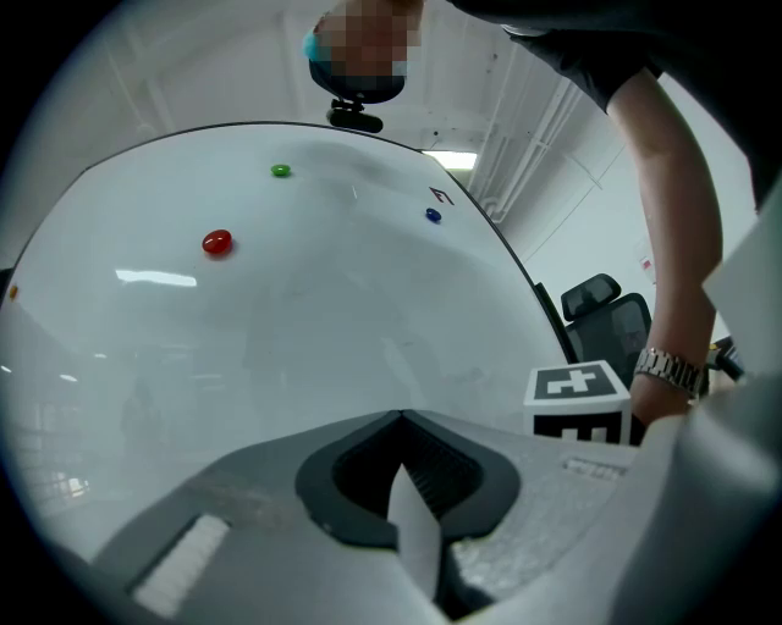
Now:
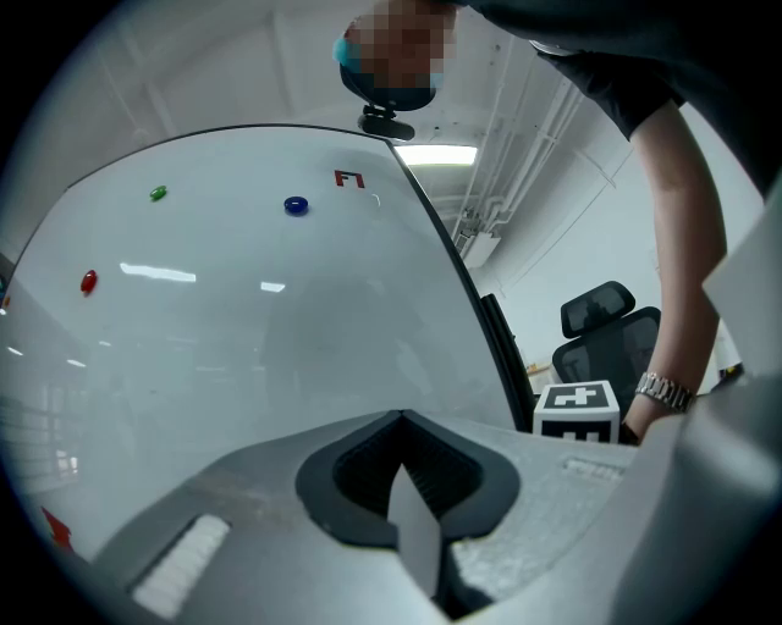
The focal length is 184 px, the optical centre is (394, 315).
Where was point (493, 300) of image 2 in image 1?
[542, 285]
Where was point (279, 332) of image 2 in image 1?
[471, 297]
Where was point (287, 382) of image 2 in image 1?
[486, 325]
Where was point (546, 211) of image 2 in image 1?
[538, 211]
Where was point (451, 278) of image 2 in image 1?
[518, 271]
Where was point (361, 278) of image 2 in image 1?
[487, 269]
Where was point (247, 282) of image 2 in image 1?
[439, 265]
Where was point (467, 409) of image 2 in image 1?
[546, 343]
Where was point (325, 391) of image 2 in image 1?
[500, 329]
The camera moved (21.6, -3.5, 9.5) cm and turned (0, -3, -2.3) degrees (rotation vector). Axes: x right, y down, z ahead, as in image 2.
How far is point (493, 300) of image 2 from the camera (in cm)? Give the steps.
Same point in image 1: (542, 285)
Lens distortion: too large to triangulate
Depth ≈ 23.3 cm
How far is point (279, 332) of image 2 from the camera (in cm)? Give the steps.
Same point in image 1: (471, 297)
Lens distortion: too large to triangulate
Depth ≈ 14.1 cm
